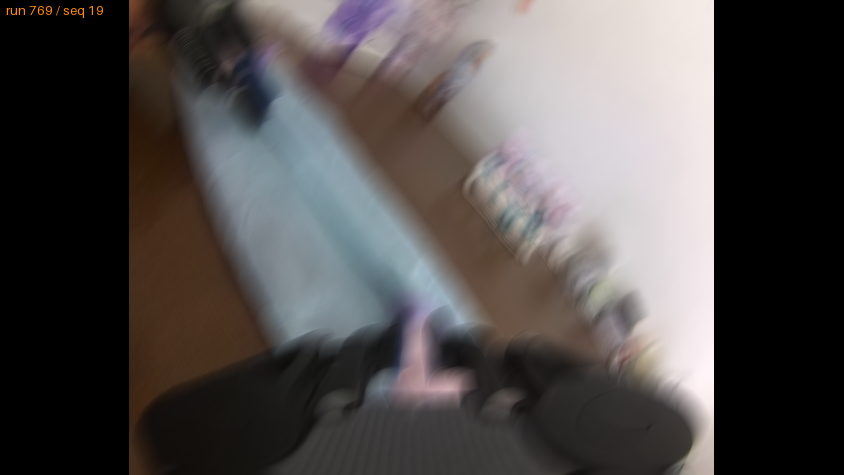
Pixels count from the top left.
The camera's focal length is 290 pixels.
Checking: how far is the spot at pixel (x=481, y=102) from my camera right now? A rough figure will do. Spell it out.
twenty-four inches
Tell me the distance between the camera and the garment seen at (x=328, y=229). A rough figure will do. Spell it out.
seven inches
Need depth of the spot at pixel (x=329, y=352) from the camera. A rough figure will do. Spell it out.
three inches
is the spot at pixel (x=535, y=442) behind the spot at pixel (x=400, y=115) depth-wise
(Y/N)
N
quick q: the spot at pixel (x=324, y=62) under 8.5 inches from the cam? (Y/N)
N
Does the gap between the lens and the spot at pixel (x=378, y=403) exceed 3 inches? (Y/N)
N
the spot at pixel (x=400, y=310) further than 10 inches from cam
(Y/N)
N
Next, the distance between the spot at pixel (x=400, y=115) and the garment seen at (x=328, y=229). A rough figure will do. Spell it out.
thirteen inches
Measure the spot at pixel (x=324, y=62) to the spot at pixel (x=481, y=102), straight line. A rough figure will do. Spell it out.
fifteen inches
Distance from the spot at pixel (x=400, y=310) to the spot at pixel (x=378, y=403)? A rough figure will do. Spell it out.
five inches
